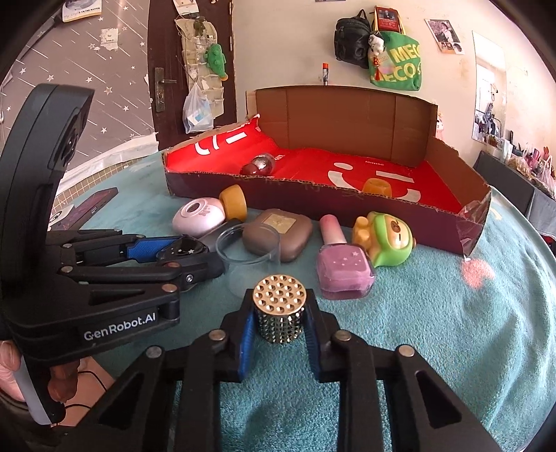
[request] Which direction, left or right, would you tug the green toy at (386, 239) to get it nearer the middle of the image?
[reply] left
[request] If the robot kept only the left half of the image, would the green toy at (386, 239) still be visible?
[reply] no
